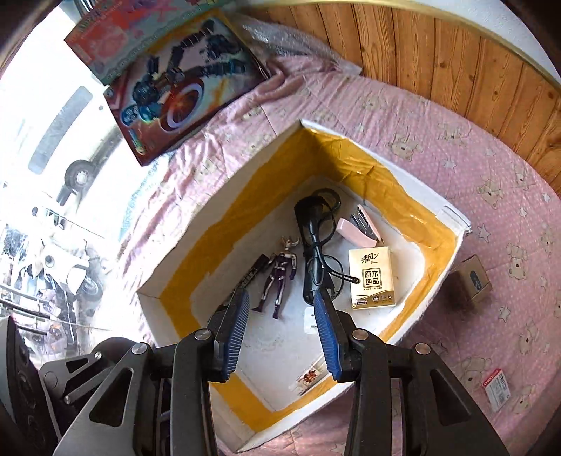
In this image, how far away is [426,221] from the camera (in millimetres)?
196

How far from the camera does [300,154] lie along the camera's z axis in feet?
0.90

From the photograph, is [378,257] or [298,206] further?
[298,206]

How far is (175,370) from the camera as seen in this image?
5.5cm

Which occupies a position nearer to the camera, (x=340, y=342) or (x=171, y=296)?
(x=340, y=342)

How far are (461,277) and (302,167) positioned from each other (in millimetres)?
286

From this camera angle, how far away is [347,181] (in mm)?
280

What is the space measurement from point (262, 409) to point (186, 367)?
259 millimetres

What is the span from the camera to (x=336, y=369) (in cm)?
6.6

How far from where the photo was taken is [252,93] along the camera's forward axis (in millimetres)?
444

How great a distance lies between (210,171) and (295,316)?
0.34 meters

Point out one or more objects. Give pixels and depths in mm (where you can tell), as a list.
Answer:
- colourful toy carton (175, 88): 430 mm
- small red-and-white box (498, 388)
- small brown box (472, 281)
- tissue pack (372, 277): 241 mm
- pink stapler (358, 228): 285 mm

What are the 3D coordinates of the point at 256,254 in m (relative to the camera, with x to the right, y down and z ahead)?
(-0.037, 0.027, 0.321)

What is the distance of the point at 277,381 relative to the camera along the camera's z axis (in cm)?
25.6

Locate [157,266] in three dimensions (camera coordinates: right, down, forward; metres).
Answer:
(-0.156, 0.038, 0.238)

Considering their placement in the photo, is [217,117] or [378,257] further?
[217,117]

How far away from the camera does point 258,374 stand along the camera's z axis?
0.27m

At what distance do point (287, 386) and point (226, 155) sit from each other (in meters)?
0.45
